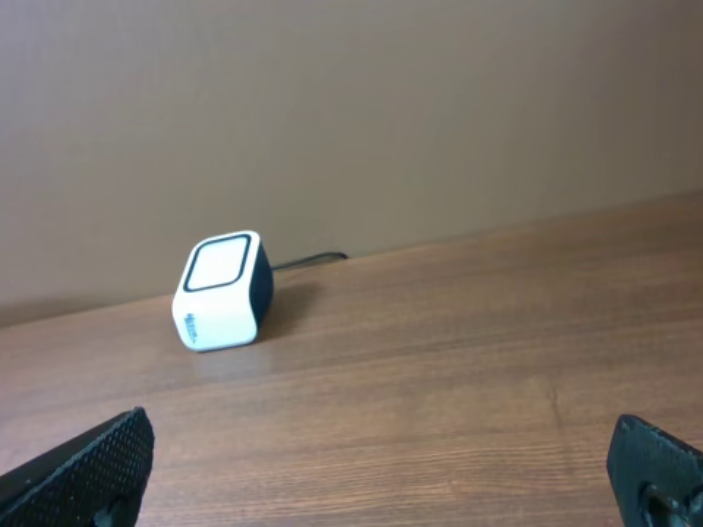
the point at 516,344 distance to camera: 39.8cm
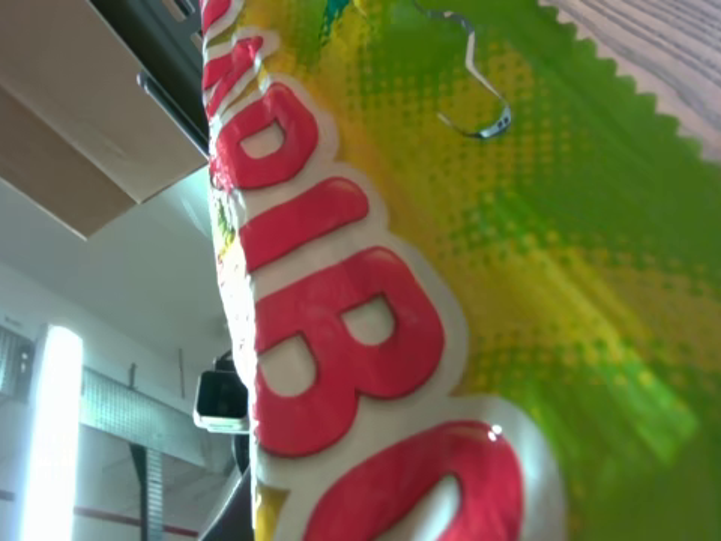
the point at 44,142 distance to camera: 76.6cm
